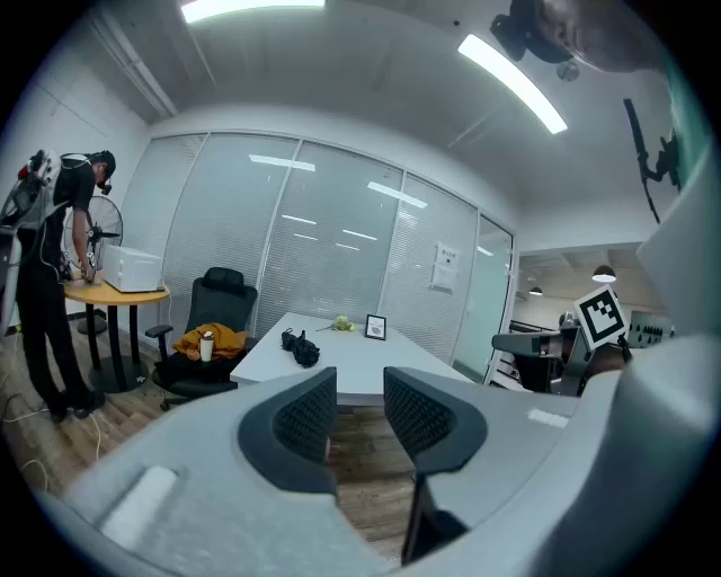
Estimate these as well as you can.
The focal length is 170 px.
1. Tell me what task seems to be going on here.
Possibly setting up to pick up tabletop items
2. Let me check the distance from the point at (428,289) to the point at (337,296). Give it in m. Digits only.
0.96
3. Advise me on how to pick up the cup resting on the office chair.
Grip it gently around the sides and keep it upright in case there is liquid inside.
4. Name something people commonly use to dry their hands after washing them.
A towel
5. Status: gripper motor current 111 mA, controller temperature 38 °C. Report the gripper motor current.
111 mA
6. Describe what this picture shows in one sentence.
A wide-angle view past two dark gripper fingers shows an office with a white table holding a few small items, a black chair with an orange cloth on it, and a person in dark clothes standing at a round wooden table.
